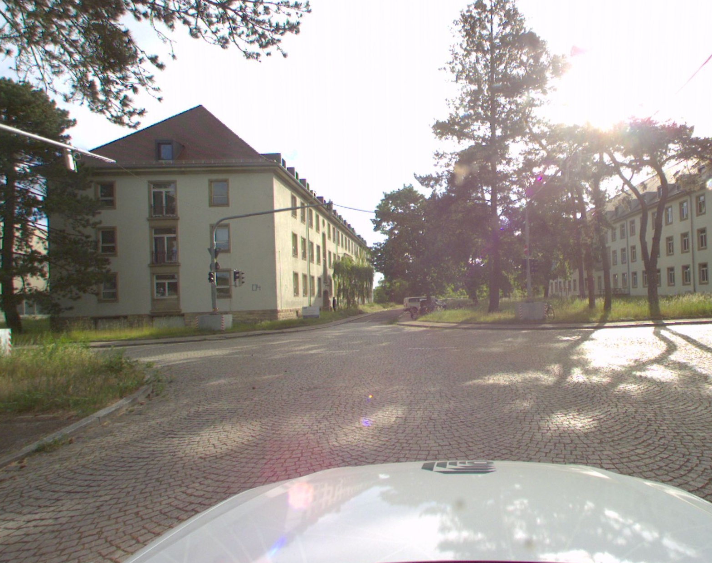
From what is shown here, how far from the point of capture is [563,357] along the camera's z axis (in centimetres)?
1000

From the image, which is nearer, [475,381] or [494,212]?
[475,381]

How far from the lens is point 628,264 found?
5446 cm

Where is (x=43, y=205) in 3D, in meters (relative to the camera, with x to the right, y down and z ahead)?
(-18.13, -4.40, 31.45)

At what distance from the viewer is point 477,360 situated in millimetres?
10247

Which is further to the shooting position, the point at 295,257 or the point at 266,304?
the point at 295,257

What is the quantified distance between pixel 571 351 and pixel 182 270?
32340mm

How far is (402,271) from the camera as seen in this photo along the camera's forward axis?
43.9 metres

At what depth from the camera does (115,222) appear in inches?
1504

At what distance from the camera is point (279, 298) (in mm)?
36524

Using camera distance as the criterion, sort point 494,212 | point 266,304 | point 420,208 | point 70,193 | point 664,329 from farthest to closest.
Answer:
1. point 420,208
2. point 70,193
3. point 266,304
4. point 494,212
5. point 664,329

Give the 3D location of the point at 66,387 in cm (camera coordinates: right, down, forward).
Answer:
(-441, 167, 809)

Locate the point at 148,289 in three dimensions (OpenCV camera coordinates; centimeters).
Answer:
(-1506, 67, 3765)

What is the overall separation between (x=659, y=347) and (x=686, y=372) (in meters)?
4.01

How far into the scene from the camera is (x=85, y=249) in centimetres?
3851

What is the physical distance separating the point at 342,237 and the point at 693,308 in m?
50.2

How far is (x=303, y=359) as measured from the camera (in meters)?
12.6

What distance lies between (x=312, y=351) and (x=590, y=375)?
8.91 m

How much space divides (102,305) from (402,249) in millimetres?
23501

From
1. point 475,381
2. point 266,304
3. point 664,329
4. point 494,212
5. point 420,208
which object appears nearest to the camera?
point 475,381

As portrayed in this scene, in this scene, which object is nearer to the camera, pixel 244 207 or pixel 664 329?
pixel 664 329

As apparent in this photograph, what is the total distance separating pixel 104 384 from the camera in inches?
345

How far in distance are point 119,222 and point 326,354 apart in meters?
30.4
